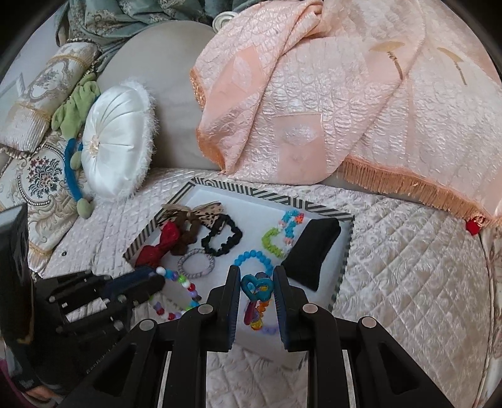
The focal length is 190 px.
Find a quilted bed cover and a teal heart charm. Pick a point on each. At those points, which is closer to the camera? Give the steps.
Quilted bed cover: pixel (413, 278), depth: about 20.6 cm
Teal heart charm: pixel (264, 285), depth: about 12.1 cm
Depths: 12.1 < 20.6
Closer: teal heart charm
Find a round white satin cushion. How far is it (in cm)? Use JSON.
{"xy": [117, 138], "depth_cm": 37.5}
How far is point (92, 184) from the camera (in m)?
0.453
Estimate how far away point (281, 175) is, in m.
0.374
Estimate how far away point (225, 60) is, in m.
0.287
